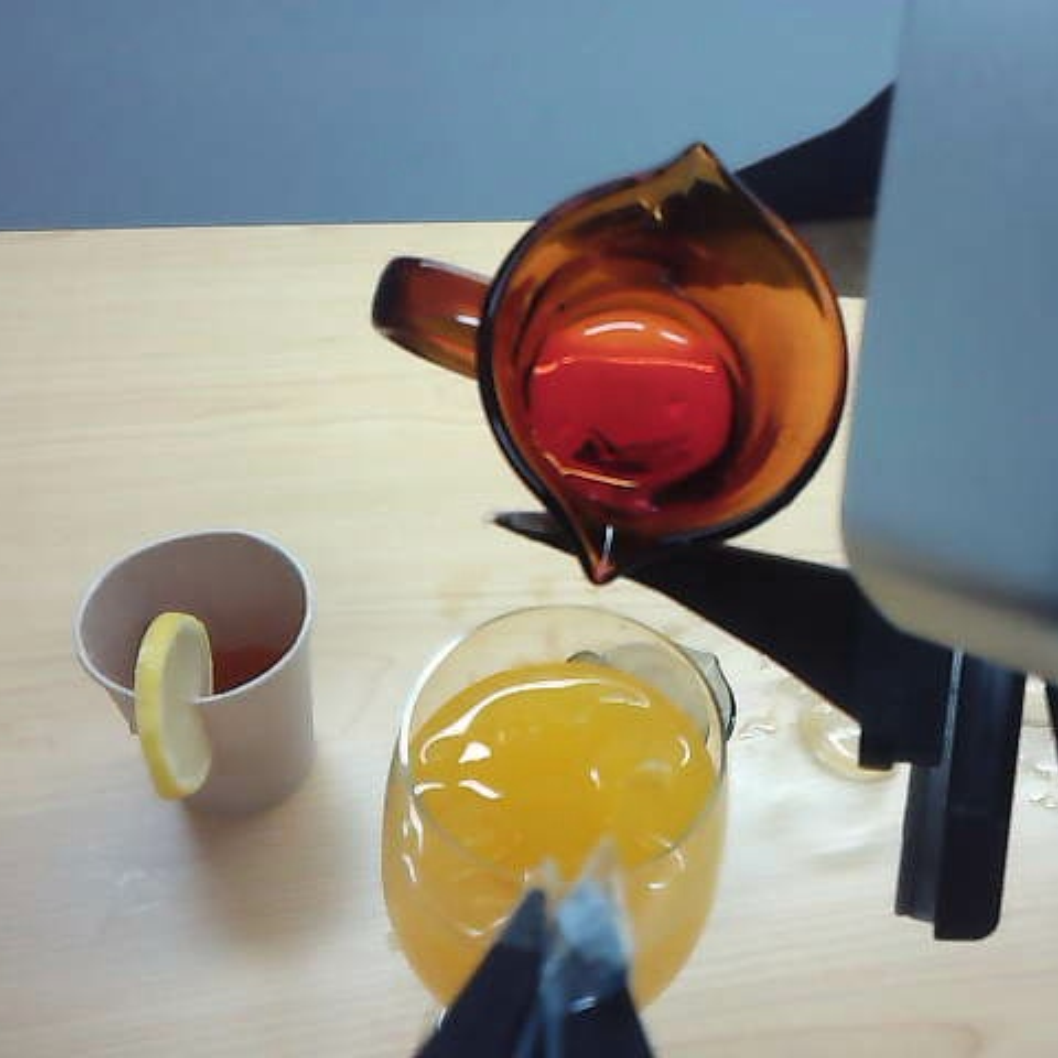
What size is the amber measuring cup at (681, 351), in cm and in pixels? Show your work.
Real size ≈ 5.7 cm
Opposite edges: (490, 424), (834, 294)
Size in pixels = √((834 - 490)² + (424 - 294)²) = 368 px
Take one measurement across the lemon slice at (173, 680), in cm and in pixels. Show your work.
Real size ≈ 5.5 cm
Opposite edges: (173, 613), (173, 799)
Size in pixels = 799 - 613 = 186 px
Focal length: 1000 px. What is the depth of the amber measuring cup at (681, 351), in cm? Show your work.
Depth = focal length × real size / size in pixels = 1000 × 5.7 / 368 = 15.5 cm
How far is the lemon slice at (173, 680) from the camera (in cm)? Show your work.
Depth = focal length × real size / size in pixels = 1000 × 5.5 / 186 = 29.6 cm
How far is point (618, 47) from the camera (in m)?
1.752
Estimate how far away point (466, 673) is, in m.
0.223
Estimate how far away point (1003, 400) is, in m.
0.083
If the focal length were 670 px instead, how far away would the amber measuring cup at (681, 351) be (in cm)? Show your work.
Depth = focal length × real size / size in pixels = 670 × 5.7 / 368 = 10.4 cm
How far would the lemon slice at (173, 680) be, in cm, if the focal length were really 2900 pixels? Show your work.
Depth = focal length × real size / size in pixels = 2900 × 5.5 / 186 = 85.8 cm
